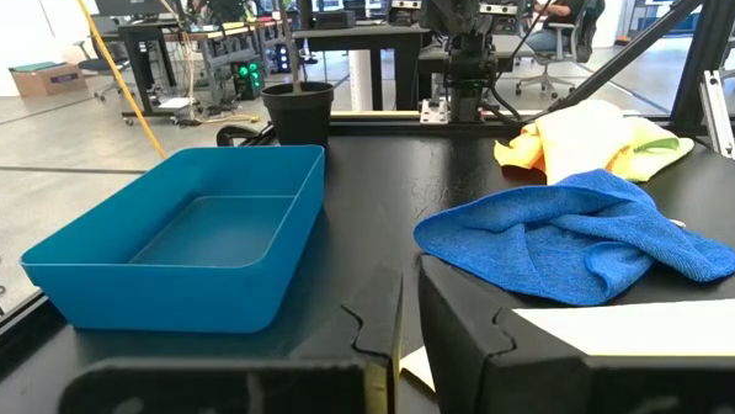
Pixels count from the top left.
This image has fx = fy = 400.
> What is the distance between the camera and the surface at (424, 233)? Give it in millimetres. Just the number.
397
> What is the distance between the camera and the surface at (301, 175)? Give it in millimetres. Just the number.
510
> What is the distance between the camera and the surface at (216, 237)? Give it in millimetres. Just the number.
447
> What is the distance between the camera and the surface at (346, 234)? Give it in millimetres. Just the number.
439
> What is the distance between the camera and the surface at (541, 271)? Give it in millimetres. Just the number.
350
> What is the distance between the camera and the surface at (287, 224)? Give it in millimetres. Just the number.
337
